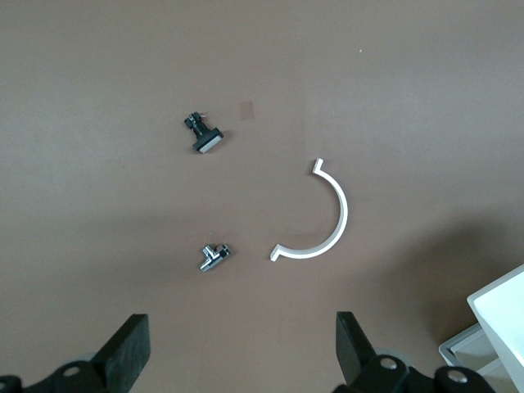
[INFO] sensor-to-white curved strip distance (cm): 56
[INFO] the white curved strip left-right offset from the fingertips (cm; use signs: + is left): -7
